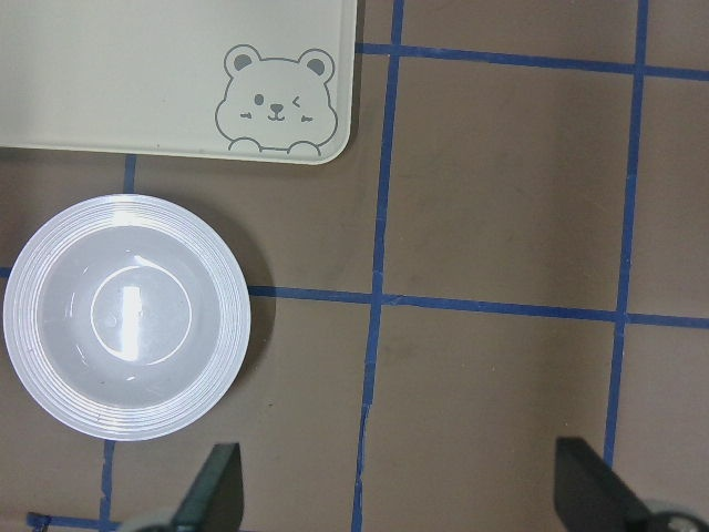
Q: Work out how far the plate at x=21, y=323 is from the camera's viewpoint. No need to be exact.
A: 18 in
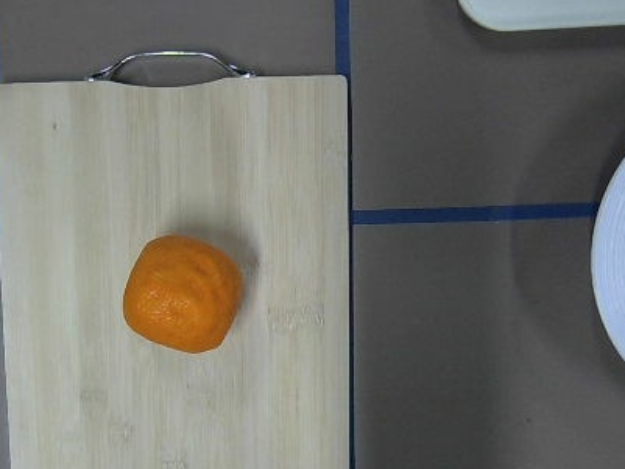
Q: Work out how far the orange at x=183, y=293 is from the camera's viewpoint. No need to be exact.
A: 17 in
